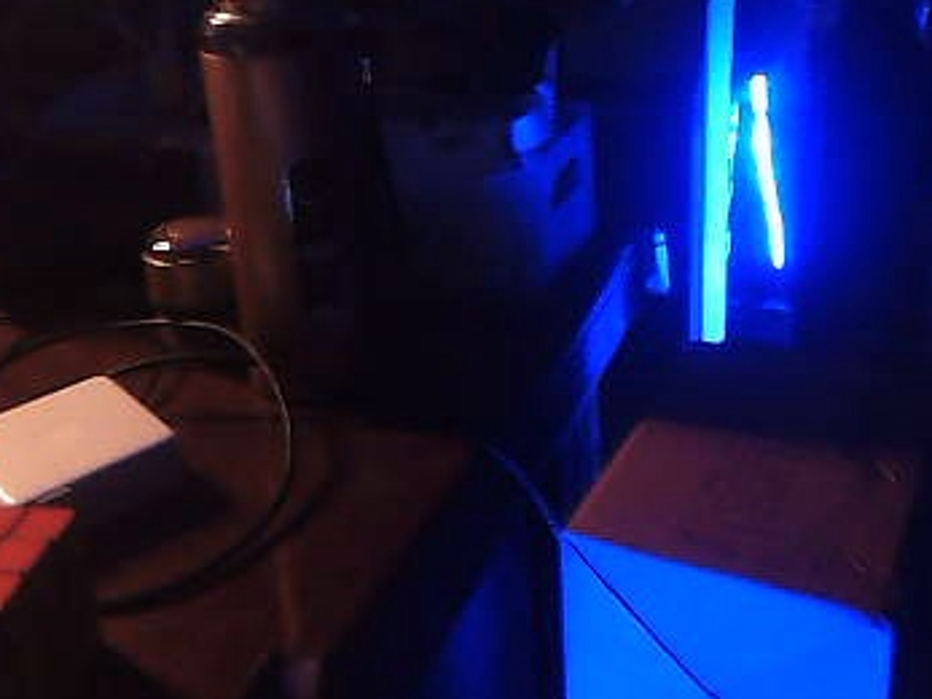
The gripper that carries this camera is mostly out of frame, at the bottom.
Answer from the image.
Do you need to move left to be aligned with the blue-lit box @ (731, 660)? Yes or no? No.
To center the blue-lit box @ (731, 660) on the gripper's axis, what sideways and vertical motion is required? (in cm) 11.5 to the right, 27.9 down
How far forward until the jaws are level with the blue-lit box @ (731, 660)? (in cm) 22.0
